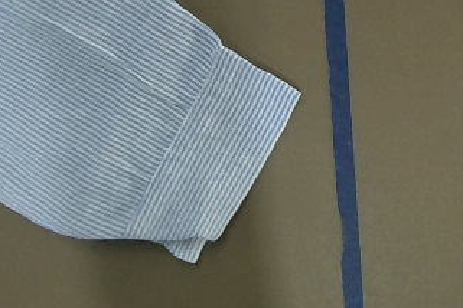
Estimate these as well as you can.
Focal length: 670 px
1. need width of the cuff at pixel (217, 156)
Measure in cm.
It measures about 4.3 centimeters.
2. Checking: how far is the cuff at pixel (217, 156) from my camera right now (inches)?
That's 12.8 inches.
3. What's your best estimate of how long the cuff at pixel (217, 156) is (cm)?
I'd say 10.1 centimeters.
